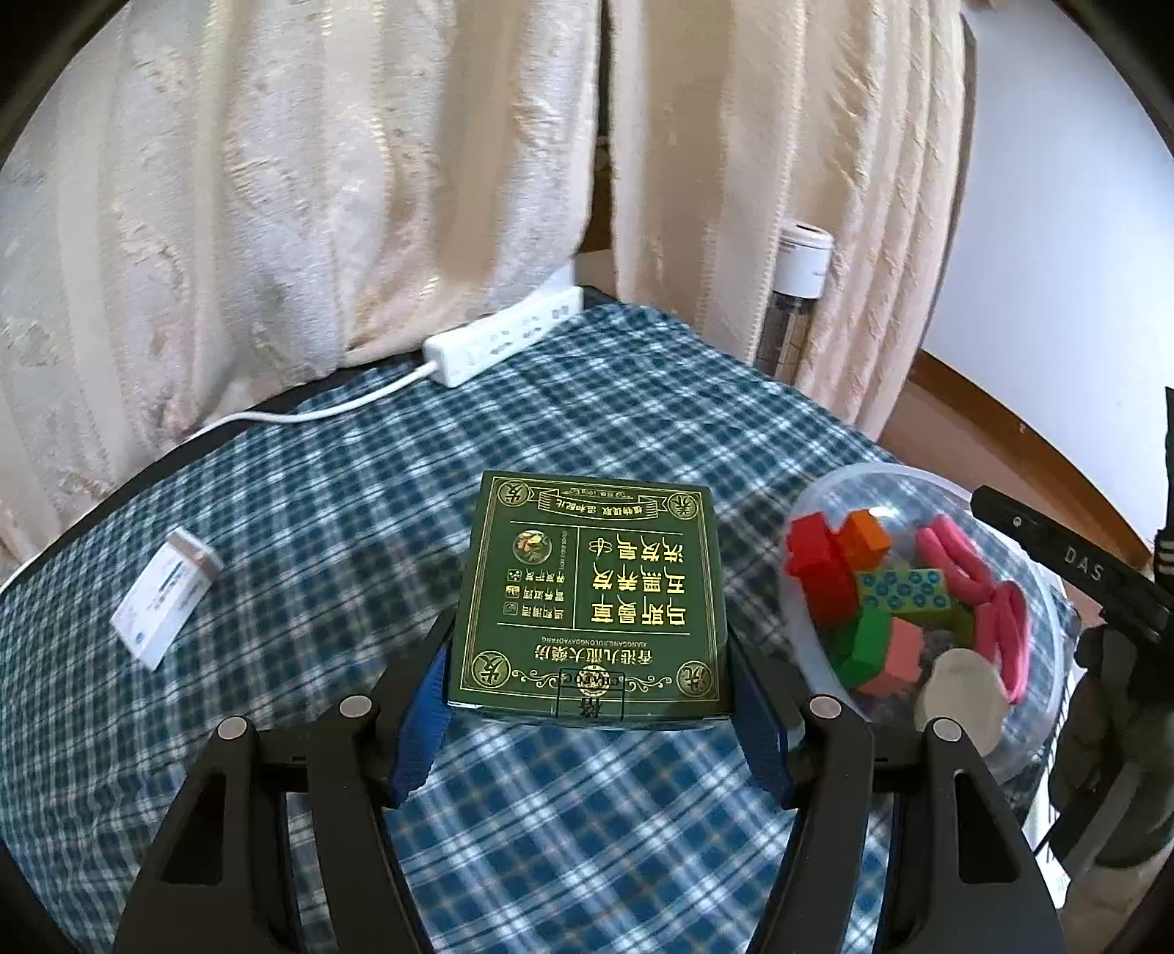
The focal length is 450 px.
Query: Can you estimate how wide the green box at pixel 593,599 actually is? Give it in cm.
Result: 6.4 centimetres
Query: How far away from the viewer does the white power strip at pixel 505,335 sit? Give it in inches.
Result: 16.0 inches
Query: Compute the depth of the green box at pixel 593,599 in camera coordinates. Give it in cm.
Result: 10.6 centimetres
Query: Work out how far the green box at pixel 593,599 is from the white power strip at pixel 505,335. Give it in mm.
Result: 360 millimetres
